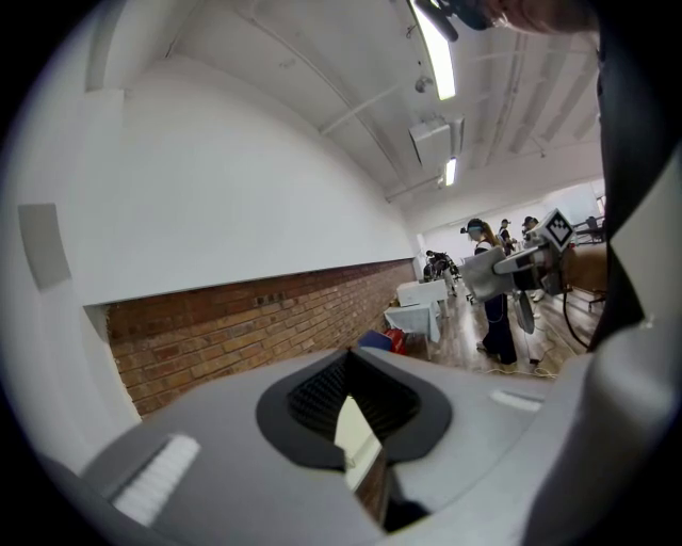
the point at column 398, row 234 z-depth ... 10.7 feet.
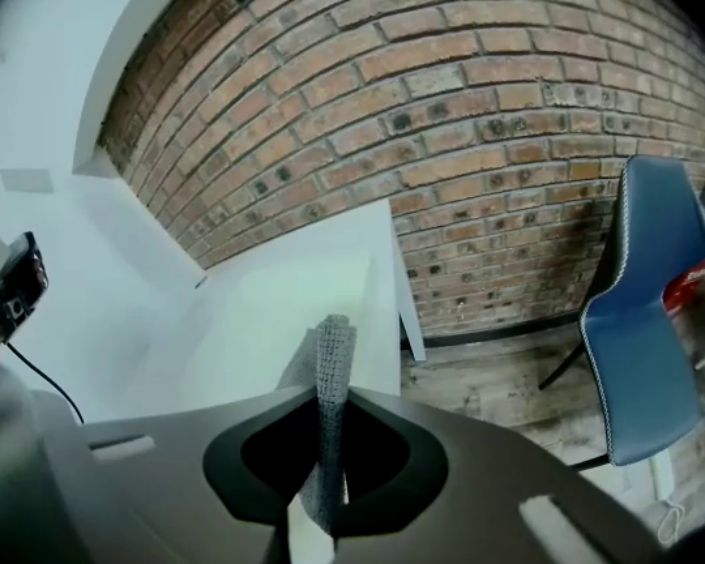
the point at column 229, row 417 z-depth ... 0.2 feet.
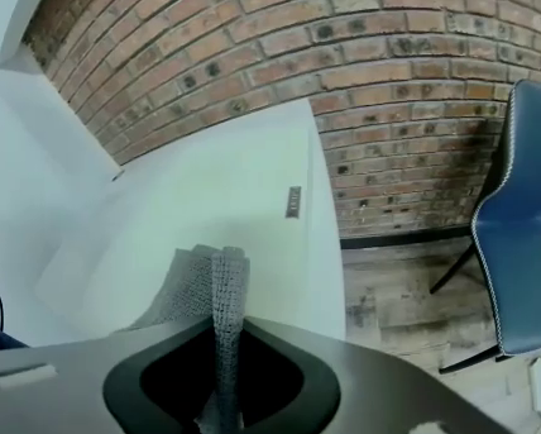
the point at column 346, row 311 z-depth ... 2.7 feet.
